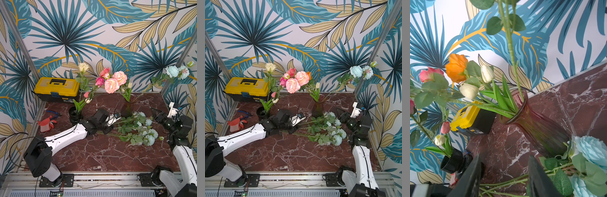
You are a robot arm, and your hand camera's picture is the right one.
Prompt: Give the straight-line distance between the vase at pixel column 539, row 129 and the tool tip. Answer in cm.
Response: Roughly 20.5 centimeters.

Prompt: I need the approach-axis distance from the fingertips to the blooms at pixel column 594, row 151. Answer in cm.
Response: 8.1 centimeters forward.

Prompt: Could you work out how far sideways the hand needs to shift to line up with the blooms at pixel column 594, row 151 (cm)?
Response: Should be 16.8 centimeters right.

